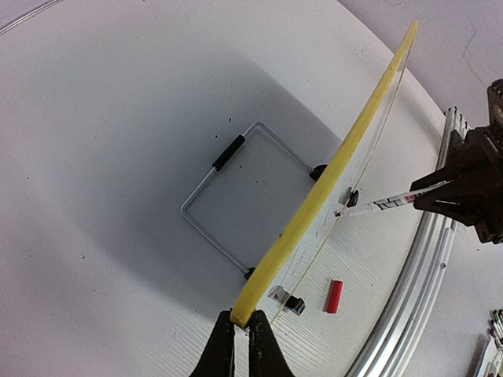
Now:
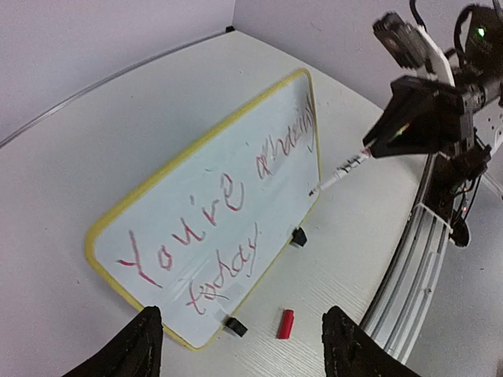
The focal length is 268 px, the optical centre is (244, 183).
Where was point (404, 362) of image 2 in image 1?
[421, 332]
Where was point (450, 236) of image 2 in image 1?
hidden
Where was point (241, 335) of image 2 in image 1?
[298, 314]
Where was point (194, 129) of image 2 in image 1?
[227, 51]
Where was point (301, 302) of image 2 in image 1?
[347, 271]
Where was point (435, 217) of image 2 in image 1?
hidden
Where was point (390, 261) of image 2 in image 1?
[416, 231]
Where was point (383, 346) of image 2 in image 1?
[408, 317]
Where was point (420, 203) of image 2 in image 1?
hidden
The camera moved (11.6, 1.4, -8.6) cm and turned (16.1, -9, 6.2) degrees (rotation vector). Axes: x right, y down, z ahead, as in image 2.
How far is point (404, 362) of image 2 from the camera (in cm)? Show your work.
In image 1: (421, 332)
Lens distortion: too large to triangulate
Depth by eye ≈ 27.8 cm
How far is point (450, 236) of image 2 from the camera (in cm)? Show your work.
In image 1: hidden, so can't triangulate
Depth by eye ≈ 42.6 cm
